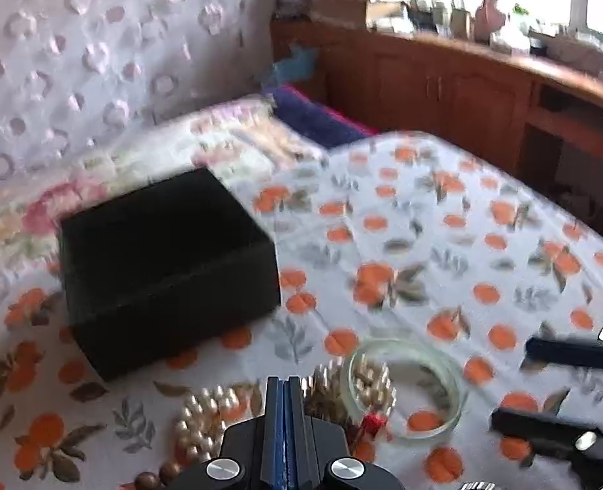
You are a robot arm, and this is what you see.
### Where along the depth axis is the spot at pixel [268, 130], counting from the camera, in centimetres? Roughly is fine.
It's 122 cm away.

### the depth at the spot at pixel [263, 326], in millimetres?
I'd say 255 mm.

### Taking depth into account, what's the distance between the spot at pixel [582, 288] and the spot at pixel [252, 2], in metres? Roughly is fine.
Somewhere around 2.19 m.

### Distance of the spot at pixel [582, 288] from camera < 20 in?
Yes

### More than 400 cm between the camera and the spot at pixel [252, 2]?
No

